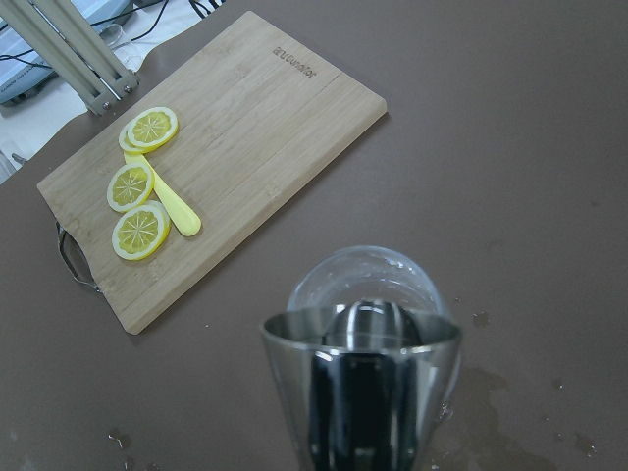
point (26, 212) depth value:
53.4 cm
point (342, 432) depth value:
17.4 cm
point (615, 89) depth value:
40.7 cm
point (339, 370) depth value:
17.1 cm
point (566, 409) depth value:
31.5 cm
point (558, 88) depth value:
42.2 cm
